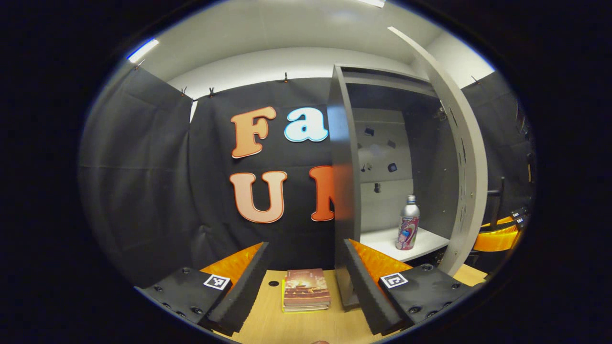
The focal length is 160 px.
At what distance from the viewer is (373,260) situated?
0.325 ft

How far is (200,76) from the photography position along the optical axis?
3.975ft

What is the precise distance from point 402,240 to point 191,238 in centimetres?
100.2

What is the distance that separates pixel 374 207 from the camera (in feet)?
1.983

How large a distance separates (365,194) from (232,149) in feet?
2.487

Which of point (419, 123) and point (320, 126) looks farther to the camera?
point (320, 126)

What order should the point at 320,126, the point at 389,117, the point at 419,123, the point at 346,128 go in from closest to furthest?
the point at 346,128
the point at 419,123
the point at 389,117
the point at 320,126

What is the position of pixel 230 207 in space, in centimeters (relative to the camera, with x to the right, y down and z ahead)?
(-43.0, 22.7, 77.9)

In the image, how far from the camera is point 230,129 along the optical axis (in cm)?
82.2

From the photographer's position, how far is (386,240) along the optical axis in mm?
464

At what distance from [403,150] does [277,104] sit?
2.491 ft

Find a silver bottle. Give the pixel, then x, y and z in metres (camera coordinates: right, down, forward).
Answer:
(408, 223), at (0.318, 0.182, 0.371)

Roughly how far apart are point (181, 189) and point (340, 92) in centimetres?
93.3

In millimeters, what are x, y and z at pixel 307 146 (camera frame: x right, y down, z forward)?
(10, -149, 780)

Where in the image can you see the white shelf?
[425,243]

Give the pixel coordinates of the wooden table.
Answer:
(267,325)

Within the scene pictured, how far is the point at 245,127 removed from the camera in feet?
2.673

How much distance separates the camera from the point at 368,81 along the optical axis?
363 millimetres

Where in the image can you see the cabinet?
(341, 191)

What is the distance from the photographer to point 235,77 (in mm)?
1159

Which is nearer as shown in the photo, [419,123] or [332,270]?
[419,123]
